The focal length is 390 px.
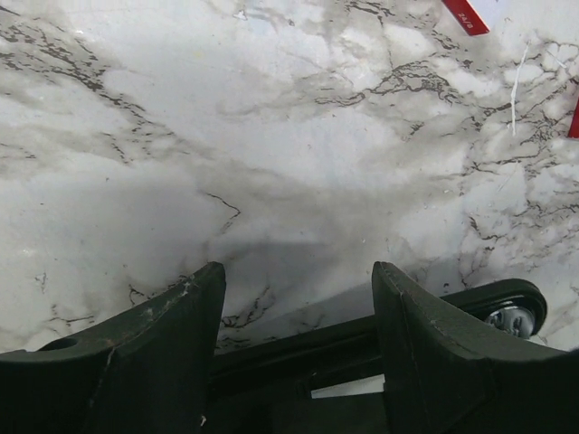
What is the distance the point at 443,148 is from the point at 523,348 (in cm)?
12.4

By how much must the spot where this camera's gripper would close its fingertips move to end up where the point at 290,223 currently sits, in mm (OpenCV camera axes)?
(-4, -18, 10)

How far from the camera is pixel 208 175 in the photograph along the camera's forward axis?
143mm

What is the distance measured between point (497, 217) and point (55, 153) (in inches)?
7.71

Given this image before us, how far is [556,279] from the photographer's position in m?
0.23

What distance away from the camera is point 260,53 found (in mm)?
136

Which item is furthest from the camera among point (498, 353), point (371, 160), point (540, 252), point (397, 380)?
point (540, 252)

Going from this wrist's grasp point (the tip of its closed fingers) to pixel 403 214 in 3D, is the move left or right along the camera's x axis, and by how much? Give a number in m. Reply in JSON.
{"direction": "right", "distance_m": 0.048}

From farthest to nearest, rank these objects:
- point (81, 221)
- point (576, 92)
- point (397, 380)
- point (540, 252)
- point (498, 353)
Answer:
point (540, 252) > point (576, 92) > point (81, 221) > point (397, 380) > point (498, 353)

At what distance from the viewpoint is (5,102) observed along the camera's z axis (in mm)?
118

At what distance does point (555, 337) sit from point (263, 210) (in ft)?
0.75

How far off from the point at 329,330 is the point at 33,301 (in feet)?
0.35

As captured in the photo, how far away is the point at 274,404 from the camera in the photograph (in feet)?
0.47

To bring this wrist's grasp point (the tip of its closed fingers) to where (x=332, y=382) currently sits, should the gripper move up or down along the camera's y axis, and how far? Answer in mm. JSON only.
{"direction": "down", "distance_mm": 43}

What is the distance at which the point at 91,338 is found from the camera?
79 mm

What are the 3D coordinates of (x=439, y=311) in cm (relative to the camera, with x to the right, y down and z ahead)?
(3.6, 2.3, 9.2)

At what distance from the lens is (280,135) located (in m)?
0.15

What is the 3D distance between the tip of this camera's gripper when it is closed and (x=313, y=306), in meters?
0.03

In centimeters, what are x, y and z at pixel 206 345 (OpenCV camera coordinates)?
(-2.6, 4.0, 12.4)

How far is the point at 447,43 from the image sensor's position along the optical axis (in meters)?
0.16

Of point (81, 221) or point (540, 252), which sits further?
point (540, 252)

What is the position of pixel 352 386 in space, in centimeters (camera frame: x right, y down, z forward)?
(2.5, 6.8, 15.5)

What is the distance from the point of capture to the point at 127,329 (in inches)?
3.35

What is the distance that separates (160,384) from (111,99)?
8.8cm

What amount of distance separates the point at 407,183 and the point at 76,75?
0.13 meters

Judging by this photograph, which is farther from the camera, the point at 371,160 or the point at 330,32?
the point at 371,160

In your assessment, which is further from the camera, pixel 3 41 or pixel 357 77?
pixel 357 77
